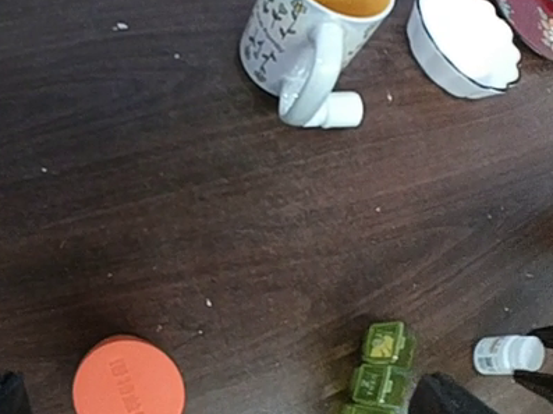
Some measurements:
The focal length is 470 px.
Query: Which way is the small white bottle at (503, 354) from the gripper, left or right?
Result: right
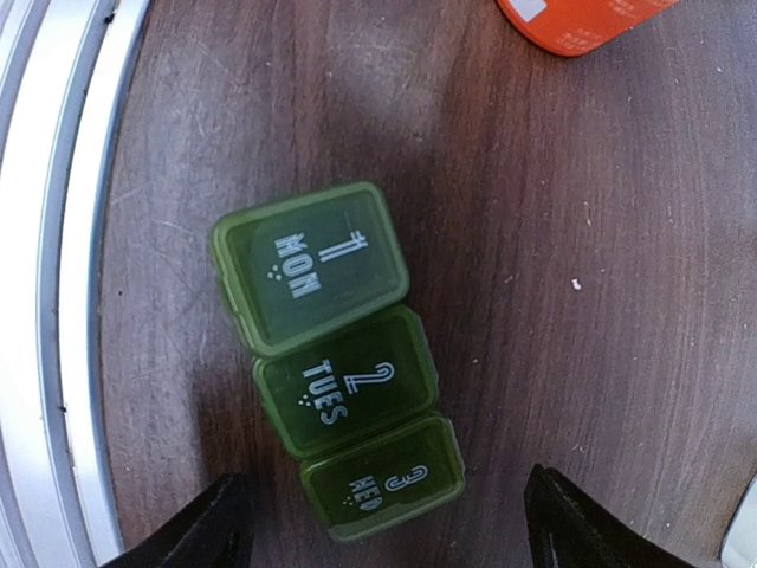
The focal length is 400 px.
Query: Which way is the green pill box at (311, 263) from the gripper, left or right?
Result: left
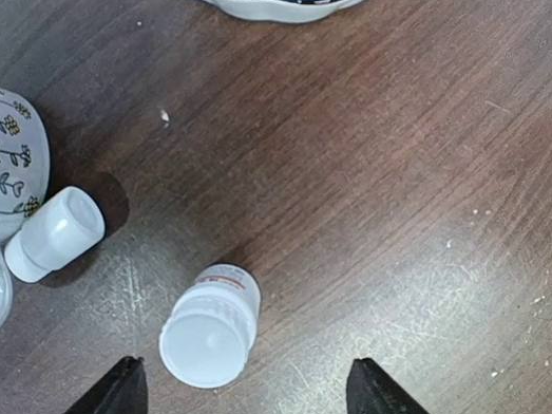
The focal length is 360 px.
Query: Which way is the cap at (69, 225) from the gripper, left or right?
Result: left
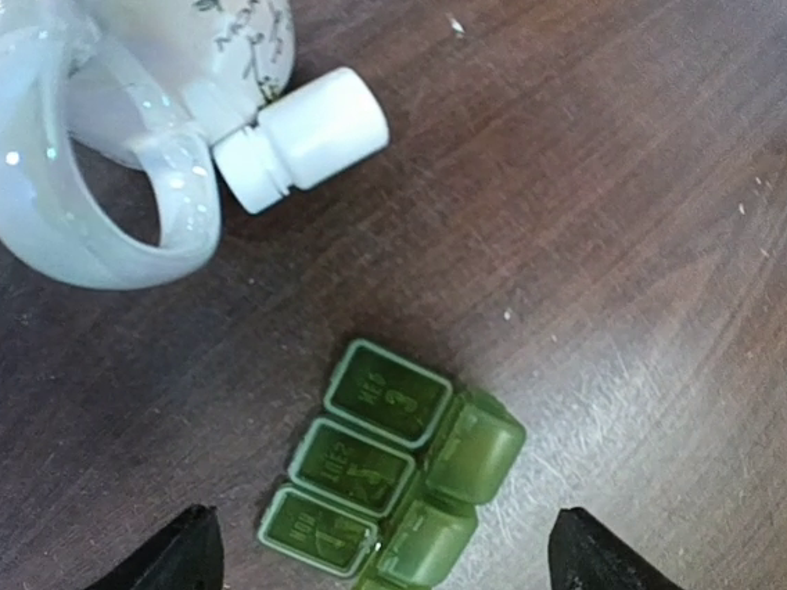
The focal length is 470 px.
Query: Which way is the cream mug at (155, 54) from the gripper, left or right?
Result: left
